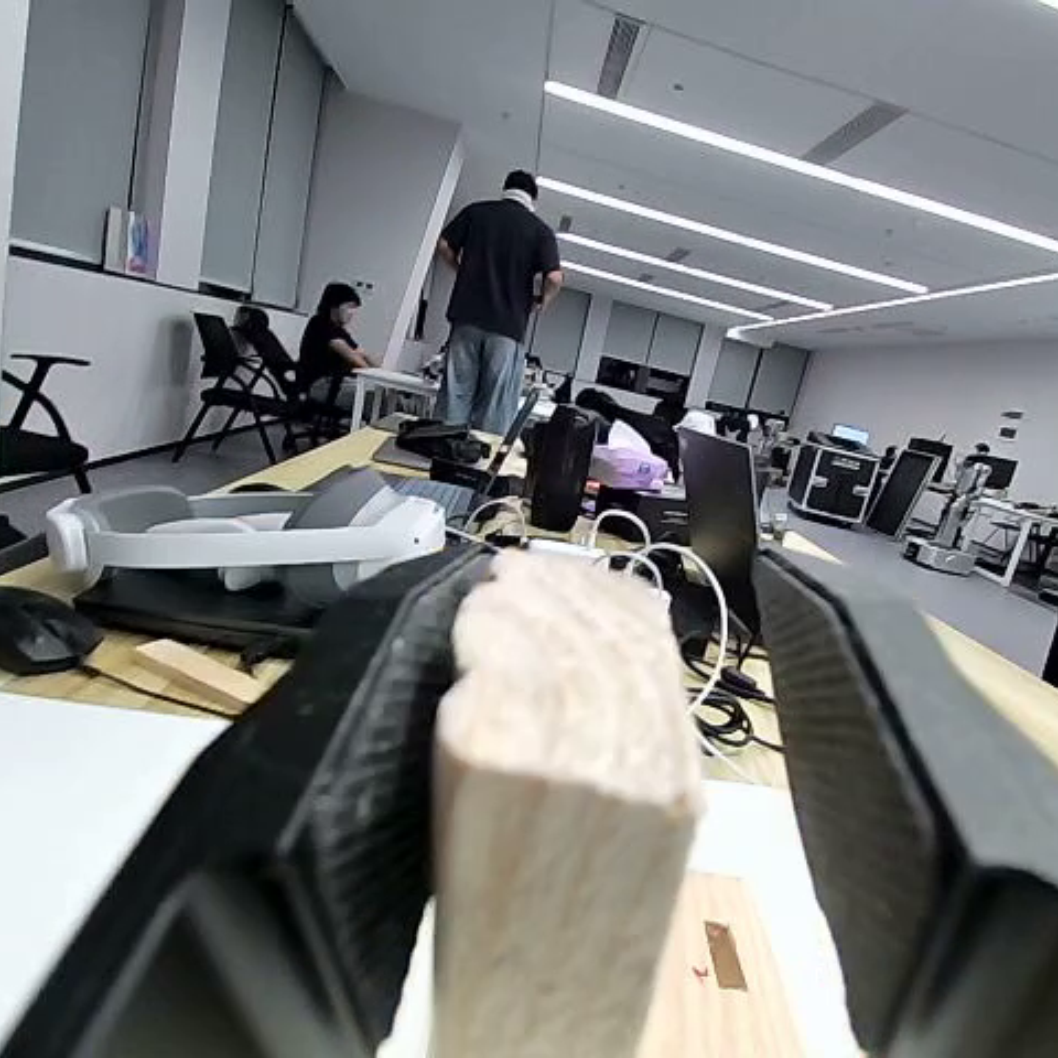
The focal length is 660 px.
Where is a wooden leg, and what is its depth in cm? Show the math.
Position in the image: (567, 814)
Edge pixels: (432, 804), (701, 806)
Apparent size = √((701 - 432)² + (806 - 804)²) = 269 px
Physical size ≈ 2.5 cm
Depth = focal length · physical size / apparent size = 660 · 2.5 / 269 = 6.1 cm
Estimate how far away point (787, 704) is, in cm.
8.7
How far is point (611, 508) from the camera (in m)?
1.219
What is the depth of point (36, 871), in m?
0.271
